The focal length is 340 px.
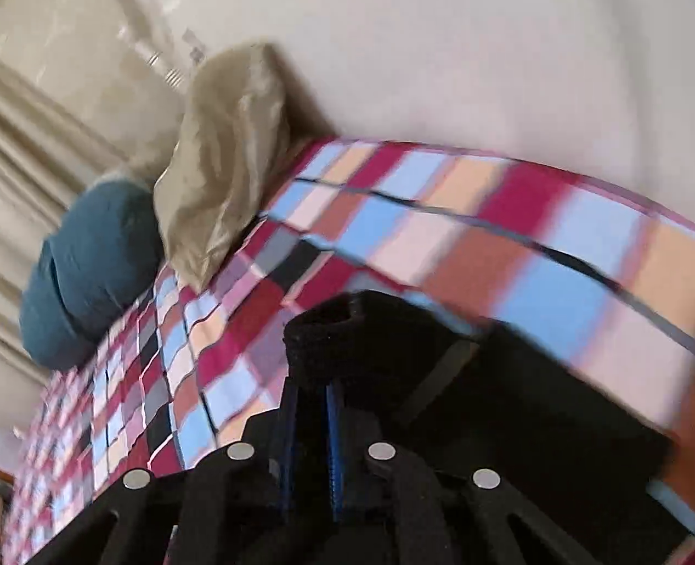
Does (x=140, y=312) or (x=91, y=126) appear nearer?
(x=140, y=312)

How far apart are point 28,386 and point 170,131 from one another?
1.519 meters

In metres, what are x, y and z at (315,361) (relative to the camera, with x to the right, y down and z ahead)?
(-0.013, 0.032, 0.136)

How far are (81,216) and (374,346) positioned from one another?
79.8 centimetres

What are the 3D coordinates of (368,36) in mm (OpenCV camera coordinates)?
(26, -223, 246)

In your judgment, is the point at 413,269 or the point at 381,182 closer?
the point at 413,269

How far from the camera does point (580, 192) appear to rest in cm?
18.5

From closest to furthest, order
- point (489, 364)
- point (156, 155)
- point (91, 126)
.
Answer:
point (489, 364), point (156, 155), point (91, 126)

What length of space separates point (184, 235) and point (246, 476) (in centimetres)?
45.0

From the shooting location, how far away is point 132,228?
0.612 meters

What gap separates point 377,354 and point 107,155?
1560 mm

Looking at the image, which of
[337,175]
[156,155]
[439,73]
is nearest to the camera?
[439,73]

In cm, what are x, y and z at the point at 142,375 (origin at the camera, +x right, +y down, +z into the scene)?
(-32.7, 14.7, 45.6)

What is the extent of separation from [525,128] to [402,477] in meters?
0.254

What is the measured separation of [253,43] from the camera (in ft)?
1.203

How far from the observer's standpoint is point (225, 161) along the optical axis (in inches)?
16.98

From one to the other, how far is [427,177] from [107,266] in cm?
66.3

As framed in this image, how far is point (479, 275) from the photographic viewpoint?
20.3cm

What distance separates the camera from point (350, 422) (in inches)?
3.56

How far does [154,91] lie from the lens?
1.027 m

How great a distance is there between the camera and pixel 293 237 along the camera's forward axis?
0.382 meters

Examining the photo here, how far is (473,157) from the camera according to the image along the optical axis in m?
0.267

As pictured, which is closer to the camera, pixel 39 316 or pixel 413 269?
pixel 413 269
